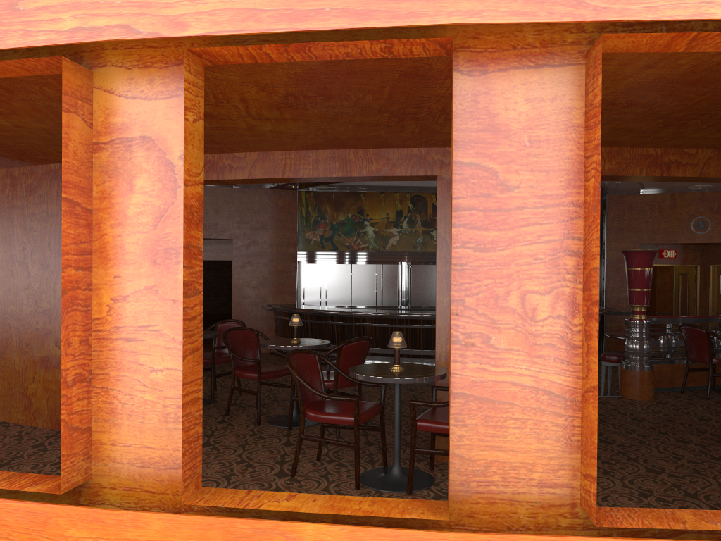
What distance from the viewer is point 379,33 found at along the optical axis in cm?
204

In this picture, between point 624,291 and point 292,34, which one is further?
point 624,291

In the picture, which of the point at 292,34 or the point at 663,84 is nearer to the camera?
the point at 292,34

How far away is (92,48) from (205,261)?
24.4 m

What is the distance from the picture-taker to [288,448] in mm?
4789

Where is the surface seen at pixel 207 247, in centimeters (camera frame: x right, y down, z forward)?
(-341, -70, 1388)

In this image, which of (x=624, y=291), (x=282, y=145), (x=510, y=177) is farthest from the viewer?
(x=624, y=291)

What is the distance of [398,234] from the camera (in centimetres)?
1395

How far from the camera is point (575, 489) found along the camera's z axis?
6.52 feet

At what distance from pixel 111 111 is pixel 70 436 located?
3.68 feet

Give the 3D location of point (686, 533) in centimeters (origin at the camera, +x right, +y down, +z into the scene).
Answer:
(103, 80, 197)

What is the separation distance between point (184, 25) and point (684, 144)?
3631mm

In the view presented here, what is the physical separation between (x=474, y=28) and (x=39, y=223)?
181 inches

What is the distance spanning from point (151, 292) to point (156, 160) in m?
0.46

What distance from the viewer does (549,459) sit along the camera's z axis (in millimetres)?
1994

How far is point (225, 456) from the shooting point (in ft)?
15.0

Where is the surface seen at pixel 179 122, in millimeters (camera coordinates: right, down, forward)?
(-618, -535, 2138)

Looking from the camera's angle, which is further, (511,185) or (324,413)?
(324,413)

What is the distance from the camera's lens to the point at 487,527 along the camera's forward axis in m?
2.01

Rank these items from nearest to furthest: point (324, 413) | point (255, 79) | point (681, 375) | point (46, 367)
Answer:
point (255, 79), point (324, 413), point (46, 367), point (681, 375)

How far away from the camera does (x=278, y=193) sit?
535 inches

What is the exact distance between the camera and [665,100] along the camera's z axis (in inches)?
126

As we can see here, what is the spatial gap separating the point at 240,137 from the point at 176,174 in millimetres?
2134
